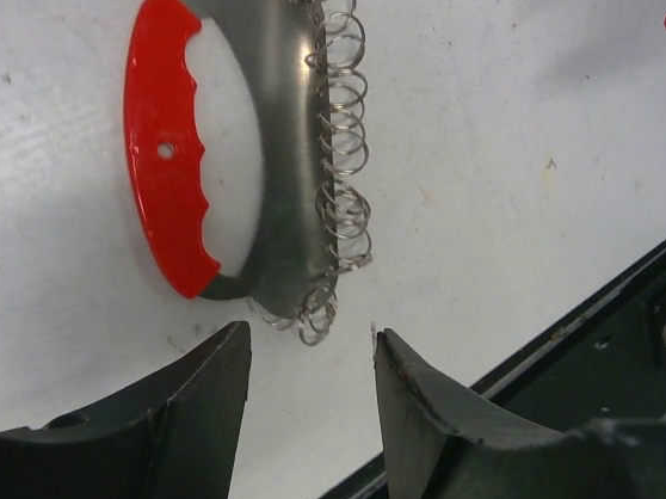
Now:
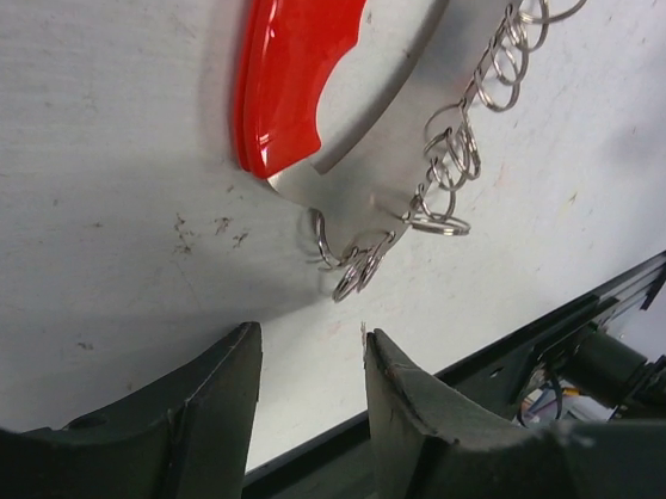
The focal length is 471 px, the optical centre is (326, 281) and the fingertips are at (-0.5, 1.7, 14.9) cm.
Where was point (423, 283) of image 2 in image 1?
[407, 301]
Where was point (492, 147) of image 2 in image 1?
[396, 184]
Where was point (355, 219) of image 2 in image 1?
[288, 286]
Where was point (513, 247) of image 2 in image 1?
[503, 234]
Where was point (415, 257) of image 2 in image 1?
[380, 286]
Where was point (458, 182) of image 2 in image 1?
[360, 229]
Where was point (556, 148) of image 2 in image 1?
[480, 146]
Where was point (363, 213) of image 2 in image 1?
[293, 283]
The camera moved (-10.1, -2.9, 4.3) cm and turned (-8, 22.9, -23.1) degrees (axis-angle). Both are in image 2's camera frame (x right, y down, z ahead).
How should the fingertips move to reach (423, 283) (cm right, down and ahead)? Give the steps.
In image 1: (407, 301)
Lens distortion: small
Without the rotation = (407, 301) rotated by (8, -22.9, 23.1) degrees = (220, 228)
Parallax in x = 220 − 423 = -203 px
Pixels from centre = 220 − 326 = -106 px
Depth = (focal length × move right − pixels from centre × move ahead) / parallax = (471 × (-10.1) − (-106) × 4.3) / (-203) = (-4757.1 − (-455.8)) / (-203) = -4301.3 / (-203) = 21.2 cm
Right of the camera = (x − centre x) × depth / focal length = (423 − 326) × 21.2 / 471 = 4.4 cm
Down from the camera = (y − centre y) × depth / focal length = (283 − 281) × 21.2 / 471 = 0.1 cm
Offset = (right, down, depth) − fingertips = (4.4, 0.1, 21.2) − (-0.5, 1.7, 14.9) = (4.9, -1.6, 6.3) cm
Between the fingers? no
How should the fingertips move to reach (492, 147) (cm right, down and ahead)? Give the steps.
In image 1: (396, 184)
Lens distortion: small
Without the rotation = (396, 184) rotated by (8, -22.9, 23.1) degrees = (257, 112)
Parallax in x = 257 − 492 = -235 px
Pixels from centre = 257 − 326 = -69 px
Depth = (focal length × move right − pixels from centre × move ahead) / parallax = (471 × (-10.1) − (-69) × 4.3) / (-235) = (-4757.1 − (-296.7)) / (-235) = -4460.4 / (-235) = 19.0 cm
Right of the camera = (x − centre x) × depth / focal length = (492 − 326) × 19.0 / 471 = 6.7 cm
Down from the camera = (y − centre y) × depth / focal length = (147 − 281) × 19.0 / 471 = -5.4 cm
Offset = (right, down, depth) − fingertips = (6.7, -5.4, 19.0) − (-0.5, 1.7, 14.9) = (7.2, -7.1, 4.1) cm
Between the fingers? no
